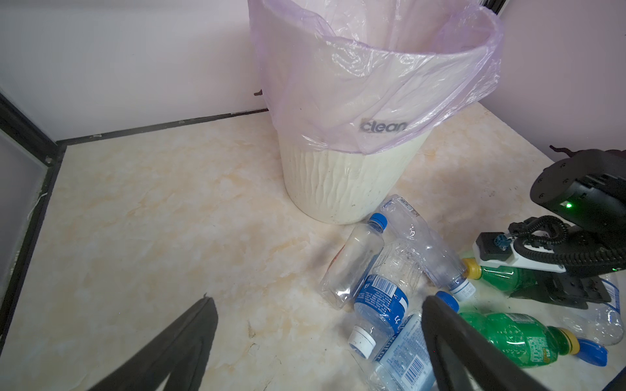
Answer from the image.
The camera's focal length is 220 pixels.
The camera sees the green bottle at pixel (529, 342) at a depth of 27.6 cm.
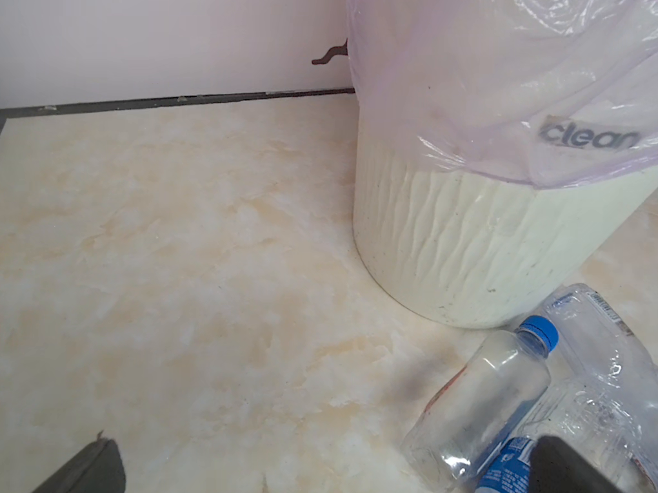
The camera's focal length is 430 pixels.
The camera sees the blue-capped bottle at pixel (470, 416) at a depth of 31.1 cm.
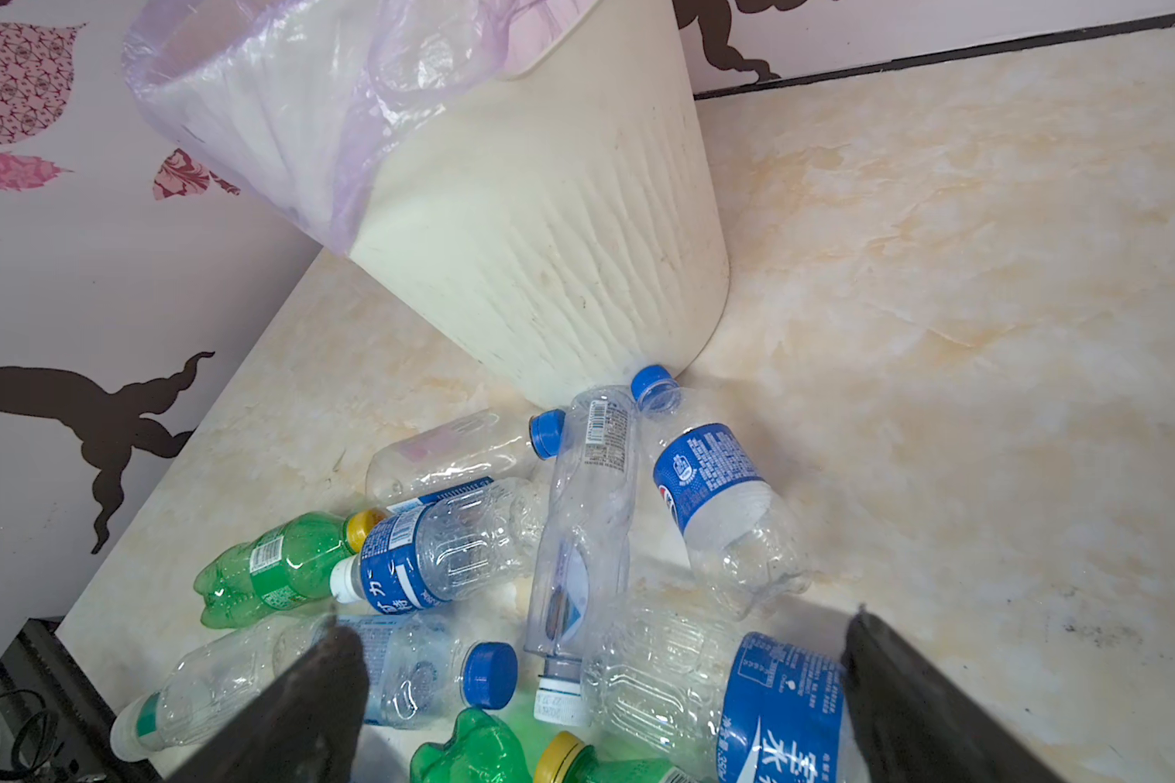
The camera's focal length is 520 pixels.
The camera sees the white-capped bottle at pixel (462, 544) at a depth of 32.9 cm.
